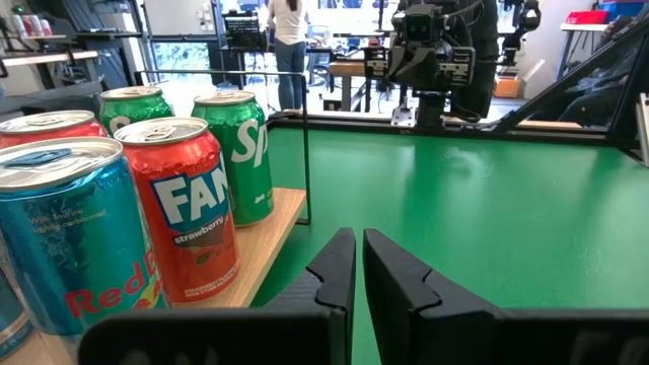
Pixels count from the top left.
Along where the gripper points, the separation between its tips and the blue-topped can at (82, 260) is 0.017 metres.
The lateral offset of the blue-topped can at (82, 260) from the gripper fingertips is 0.110 metres left.
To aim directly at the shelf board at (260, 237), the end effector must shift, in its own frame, down.
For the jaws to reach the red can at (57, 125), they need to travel 0.196 metres left, 0.018 metres up and 0.126 metres forward.
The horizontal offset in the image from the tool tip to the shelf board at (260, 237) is 0.076 metres left.
